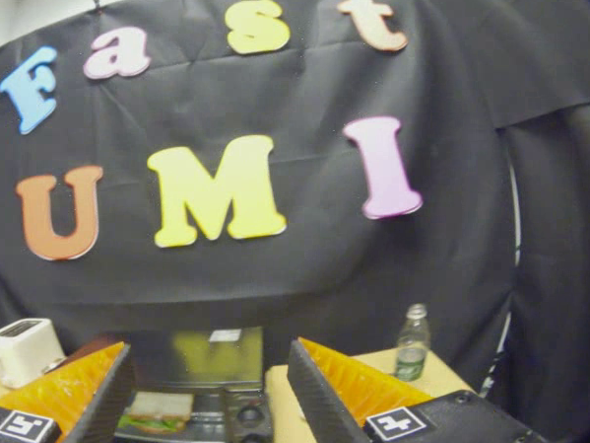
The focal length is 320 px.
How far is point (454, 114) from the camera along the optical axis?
0.850 meters

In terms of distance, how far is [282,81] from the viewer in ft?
2.793

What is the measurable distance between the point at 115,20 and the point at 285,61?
2.130ft

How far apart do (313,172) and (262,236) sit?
23.9 cm

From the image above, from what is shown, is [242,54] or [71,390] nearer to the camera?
[71,390]

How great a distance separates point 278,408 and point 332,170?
65.9 centimetres

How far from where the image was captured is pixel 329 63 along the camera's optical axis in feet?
2.791

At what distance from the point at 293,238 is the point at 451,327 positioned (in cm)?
59.0

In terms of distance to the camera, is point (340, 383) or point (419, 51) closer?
point (340, 383)

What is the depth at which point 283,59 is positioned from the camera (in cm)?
84.4

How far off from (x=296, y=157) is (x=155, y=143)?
40.8cm

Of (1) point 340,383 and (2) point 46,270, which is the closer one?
(1) point 340,383

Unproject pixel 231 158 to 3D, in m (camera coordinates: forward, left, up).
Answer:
(0.847, 0.167, 0.197)

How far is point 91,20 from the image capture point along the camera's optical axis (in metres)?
0.766

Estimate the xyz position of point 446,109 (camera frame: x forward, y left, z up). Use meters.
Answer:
(0.850, -0.498, 0.375)

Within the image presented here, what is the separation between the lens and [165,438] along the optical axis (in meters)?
0.375

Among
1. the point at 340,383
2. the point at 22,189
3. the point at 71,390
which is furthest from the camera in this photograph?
the point at 22,189

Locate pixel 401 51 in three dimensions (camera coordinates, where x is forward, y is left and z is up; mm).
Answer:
(853, -391, 596)

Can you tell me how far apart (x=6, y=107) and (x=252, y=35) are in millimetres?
871

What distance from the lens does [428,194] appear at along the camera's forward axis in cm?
85.1

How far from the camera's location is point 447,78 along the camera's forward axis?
0.849 m

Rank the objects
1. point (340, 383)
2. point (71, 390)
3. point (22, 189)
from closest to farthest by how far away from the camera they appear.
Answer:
point (71, 390), point (340, 383), point (22, 189)

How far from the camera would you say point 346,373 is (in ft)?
0.379
